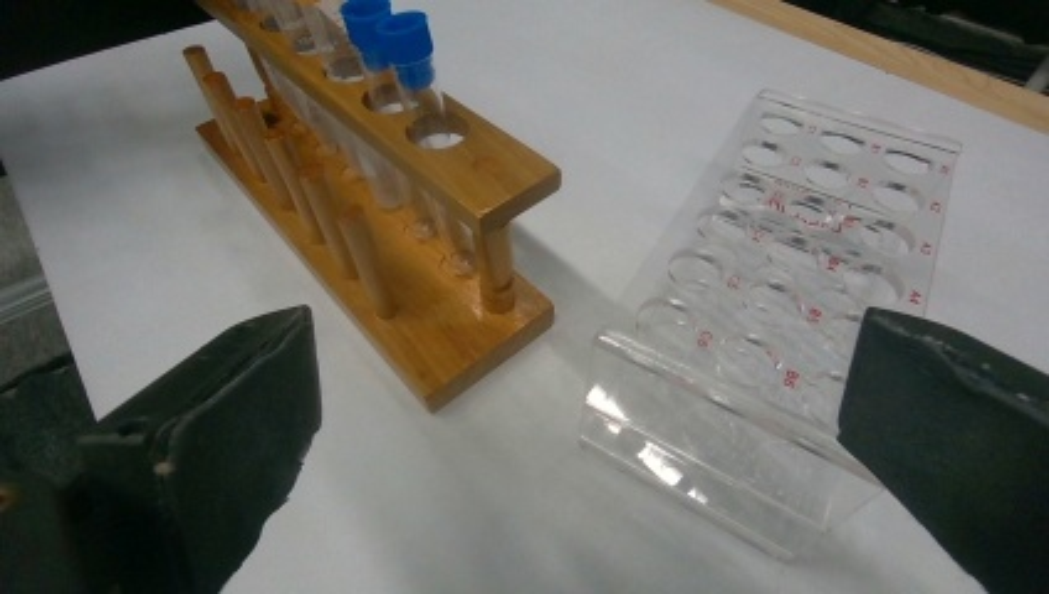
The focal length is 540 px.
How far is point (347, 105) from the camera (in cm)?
20.2
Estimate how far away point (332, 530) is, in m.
0.19
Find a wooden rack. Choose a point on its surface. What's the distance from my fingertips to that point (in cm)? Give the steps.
Where the fingertips would meet: at (566, 327), depth ≈ 11.2 cm
Wooden rack: at (446, 322), depth ≈ 22.3 cm
Forward = object depth − fingertip depth = 22.3 − 11.2 = 11.1 cm
Right of the fingertips ≈ -4.1 cm
Down from the fingertips ≈ 0.5 cm
Total distance = √(forward² + right² + down²) = √(11.1² + (-4.1)² + 0.5²) = 11.8 cm
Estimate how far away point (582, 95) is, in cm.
36.3
